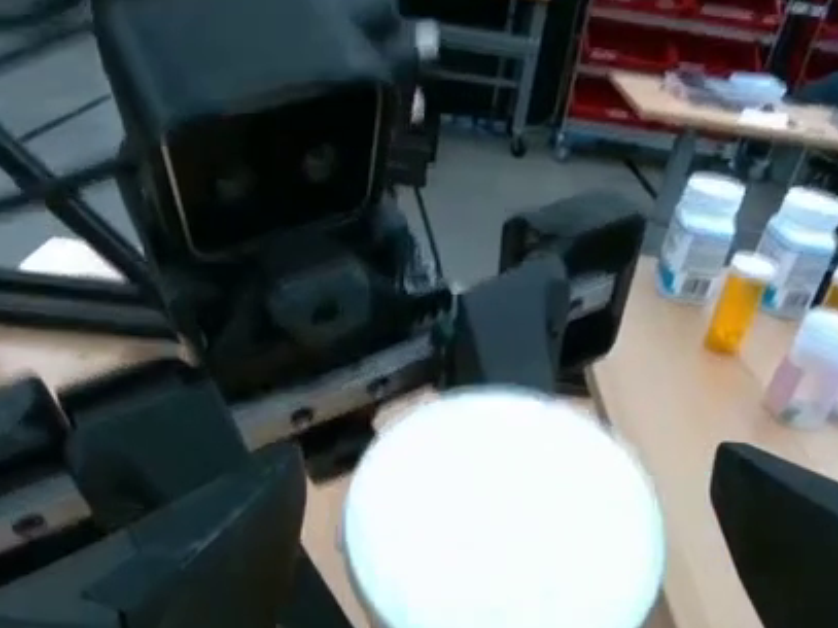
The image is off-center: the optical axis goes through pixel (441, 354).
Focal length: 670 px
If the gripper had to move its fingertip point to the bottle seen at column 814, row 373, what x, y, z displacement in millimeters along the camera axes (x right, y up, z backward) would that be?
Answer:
(196, 9, -258)
